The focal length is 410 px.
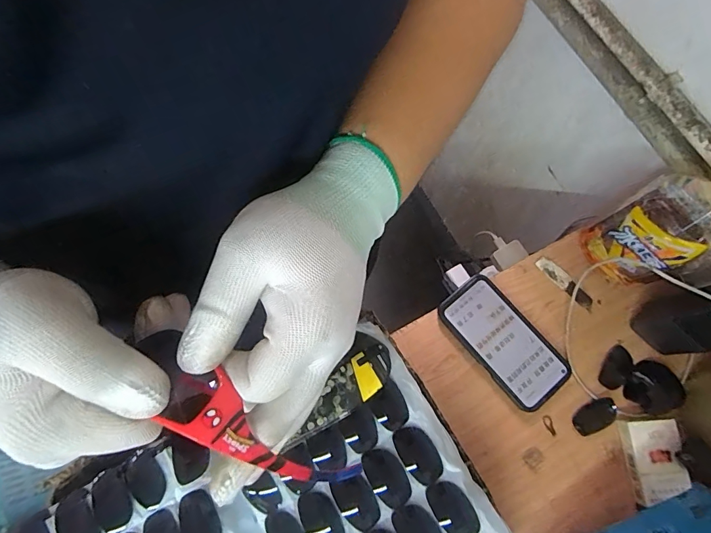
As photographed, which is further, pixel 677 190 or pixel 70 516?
pixel 677 190

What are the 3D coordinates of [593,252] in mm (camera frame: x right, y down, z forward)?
(297, -18, 516)

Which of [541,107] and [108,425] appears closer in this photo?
[108,425]

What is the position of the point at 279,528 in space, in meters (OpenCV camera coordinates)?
(-0.076, 0.260, 0.409)

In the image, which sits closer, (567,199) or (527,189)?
(567,199)

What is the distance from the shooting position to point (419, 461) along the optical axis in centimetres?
42.1

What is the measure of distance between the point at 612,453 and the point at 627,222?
26.9 cm

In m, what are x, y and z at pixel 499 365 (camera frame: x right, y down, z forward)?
(0.175, 0.121, 0.501)

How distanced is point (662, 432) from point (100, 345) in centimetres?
57.3

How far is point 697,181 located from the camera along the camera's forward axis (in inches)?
16.70

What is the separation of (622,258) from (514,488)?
0.292 m

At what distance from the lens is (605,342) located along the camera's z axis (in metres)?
0.524

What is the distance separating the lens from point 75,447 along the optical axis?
17.3 centimetres

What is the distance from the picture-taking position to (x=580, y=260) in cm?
55.1

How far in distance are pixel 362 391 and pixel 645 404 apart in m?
0.370

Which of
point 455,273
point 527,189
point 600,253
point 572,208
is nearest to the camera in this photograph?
point 600,253

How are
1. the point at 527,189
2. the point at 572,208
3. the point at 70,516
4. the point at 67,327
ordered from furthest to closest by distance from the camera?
the point at 527,189 → the point at 572,208 → the point at 70,516 → the point at 67,327

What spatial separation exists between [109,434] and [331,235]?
0.130m

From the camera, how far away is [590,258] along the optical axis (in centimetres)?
52.7

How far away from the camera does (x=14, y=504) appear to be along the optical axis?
0.569m

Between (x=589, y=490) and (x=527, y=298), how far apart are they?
230 millimetres

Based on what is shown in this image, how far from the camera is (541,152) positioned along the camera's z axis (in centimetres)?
69.6

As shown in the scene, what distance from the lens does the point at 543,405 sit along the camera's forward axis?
0.505 metres
